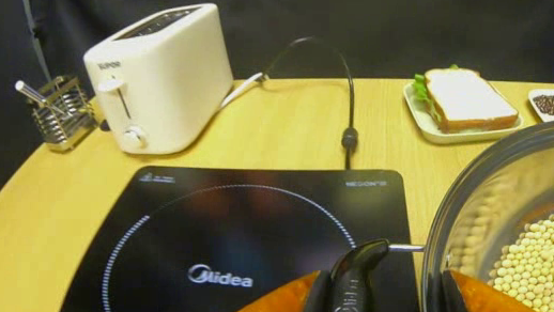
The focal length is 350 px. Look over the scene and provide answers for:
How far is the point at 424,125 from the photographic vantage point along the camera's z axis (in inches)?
15.03

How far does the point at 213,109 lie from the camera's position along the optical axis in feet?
1.593

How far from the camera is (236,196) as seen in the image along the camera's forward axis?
0.976 feet

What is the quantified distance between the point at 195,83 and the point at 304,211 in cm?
25.7

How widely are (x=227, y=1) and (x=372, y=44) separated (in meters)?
0.292

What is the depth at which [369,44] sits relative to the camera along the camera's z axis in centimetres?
58.0

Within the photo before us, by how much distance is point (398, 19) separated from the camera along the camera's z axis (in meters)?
0.537

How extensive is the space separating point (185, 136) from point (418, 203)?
0.286 metres

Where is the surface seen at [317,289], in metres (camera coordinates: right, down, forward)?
(0.012, 0.059, 0.124)

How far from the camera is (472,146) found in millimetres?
343

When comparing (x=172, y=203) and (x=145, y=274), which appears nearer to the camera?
(x=145, y=274)

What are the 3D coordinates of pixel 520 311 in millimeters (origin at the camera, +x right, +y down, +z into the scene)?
(73, 62, 80)

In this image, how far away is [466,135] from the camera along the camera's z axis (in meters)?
0.338

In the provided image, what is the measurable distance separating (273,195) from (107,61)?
9.89 inches

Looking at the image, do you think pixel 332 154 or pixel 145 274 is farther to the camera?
pixel 332 154

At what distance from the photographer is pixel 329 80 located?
1.819ft

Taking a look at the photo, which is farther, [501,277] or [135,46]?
[135,46]
